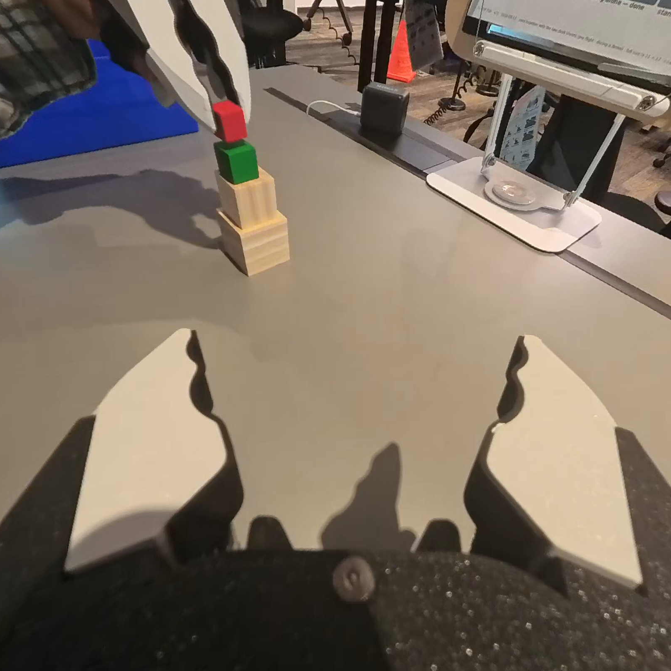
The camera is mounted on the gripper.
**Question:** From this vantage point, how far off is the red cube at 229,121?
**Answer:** 26.8 cm

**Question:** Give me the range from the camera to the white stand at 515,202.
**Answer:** 46.6 cm

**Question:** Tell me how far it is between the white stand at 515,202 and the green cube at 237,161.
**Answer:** 38.2 cm

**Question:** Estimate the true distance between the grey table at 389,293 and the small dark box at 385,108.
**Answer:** 41.7 cm

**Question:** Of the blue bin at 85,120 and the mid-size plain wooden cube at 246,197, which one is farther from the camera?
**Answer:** the blue bin

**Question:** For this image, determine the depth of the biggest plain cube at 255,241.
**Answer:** 33.5 cm

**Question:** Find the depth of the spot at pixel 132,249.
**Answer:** 37.7 cm

